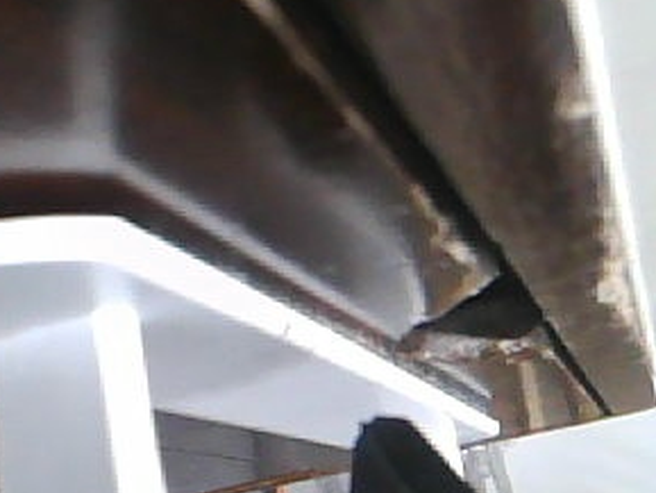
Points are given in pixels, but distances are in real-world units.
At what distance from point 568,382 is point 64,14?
0.206 meters

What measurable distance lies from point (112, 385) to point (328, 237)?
28 millimetres

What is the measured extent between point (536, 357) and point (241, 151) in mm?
141

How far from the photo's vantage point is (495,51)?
0.081 m

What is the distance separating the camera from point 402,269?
5.05 inches

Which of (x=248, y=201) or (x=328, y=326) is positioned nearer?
(x=248, y=201)

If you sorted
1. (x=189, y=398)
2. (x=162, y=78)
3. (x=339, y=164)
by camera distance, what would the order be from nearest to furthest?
(x=162, y=78) → (x=339, y=164) → (x=189, y=398)

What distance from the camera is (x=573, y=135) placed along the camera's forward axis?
0.102 meters

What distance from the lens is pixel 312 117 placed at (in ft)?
0.271

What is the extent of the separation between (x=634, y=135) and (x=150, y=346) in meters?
0.056

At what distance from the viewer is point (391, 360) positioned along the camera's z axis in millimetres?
171

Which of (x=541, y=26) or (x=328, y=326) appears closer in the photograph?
(x=541, y=26)

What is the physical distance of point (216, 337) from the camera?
0.108 meters

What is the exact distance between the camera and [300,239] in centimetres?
10.6

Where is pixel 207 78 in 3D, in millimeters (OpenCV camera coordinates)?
(-8, -11, 72)

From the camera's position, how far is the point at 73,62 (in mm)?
65

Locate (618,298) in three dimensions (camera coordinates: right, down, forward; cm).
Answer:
(4.2, 0.7, 17.3)

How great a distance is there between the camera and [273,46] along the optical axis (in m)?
0.071

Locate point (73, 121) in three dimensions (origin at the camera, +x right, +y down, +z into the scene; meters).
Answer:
(-0.016, -0.008, 0.070)

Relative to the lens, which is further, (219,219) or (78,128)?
(219,219)

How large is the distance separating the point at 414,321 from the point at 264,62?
88mm

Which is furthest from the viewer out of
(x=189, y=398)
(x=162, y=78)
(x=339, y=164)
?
(x=189, y=398)
